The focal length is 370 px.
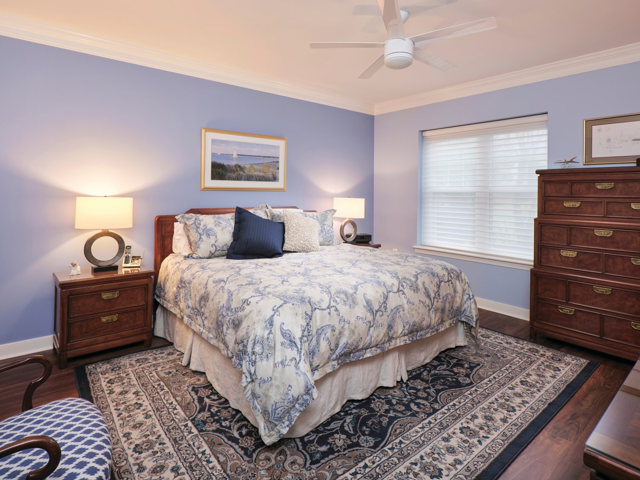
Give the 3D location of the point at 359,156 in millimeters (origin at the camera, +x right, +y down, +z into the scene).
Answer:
(564, -1176, 5230)

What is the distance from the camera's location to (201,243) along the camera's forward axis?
3225 mm

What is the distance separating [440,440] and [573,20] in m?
3.02

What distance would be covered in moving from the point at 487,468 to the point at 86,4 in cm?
372

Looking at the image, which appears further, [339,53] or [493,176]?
[493,176]

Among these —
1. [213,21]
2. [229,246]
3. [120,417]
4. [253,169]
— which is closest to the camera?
[120,417]

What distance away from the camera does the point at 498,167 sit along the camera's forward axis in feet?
13.8

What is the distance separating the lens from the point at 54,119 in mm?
2975

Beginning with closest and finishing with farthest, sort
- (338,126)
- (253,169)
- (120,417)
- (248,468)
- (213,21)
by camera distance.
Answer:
1. (248,468)
2. (120,417)
3. (213,21)
4. (253,169)
5. (338,126)

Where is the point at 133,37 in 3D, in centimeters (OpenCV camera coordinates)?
(-156, -169, 308)

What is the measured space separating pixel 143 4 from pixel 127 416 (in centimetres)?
266

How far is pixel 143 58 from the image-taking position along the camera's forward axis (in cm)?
334

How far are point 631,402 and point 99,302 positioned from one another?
316cm

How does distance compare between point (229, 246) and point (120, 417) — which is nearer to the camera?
point (120, 417)

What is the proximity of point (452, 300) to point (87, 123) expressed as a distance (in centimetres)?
332

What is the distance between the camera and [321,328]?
201cm

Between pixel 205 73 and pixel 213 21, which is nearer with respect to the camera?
pixel 213 21

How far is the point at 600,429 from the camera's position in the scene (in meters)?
1.02

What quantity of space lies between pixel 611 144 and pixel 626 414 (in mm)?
3103

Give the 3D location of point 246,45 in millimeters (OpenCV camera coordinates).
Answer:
(-635, -1678, 3191)

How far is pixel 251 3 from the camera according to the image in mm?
2490

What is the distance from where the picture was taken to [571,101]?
3535 millimetres

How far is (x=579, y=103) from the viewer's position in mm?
3484
